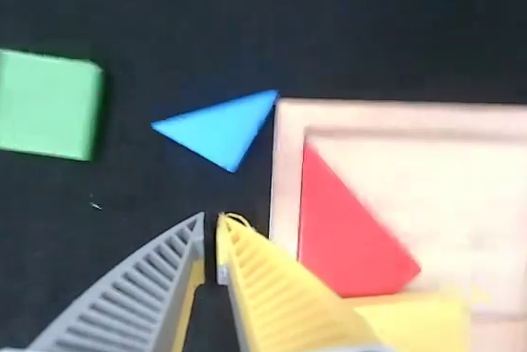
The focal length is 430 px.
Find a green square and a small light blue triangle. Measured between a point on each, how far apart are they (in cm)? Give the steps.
Green square: pixel (43, 104), depth ≈ 15.3 cm
Small light blue triangle: pixel (218, 128), depth ≈ 15.9 cm
Gap in the image plane ≈ 6.2 cm
Depth gap = 15.9 - 15.3 = 0.6 cm
Total distance = √(gap in the image plane² + depth gap²) = √(6.2² + 0.6²) = 6.2 cm
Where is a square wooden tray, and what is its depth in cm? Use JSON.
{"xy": [285, 176], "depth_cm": 16.4}
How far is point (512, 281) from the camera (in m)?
0.173
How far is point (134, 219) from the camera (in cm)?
16.6
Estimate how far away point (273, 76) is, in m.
0.163
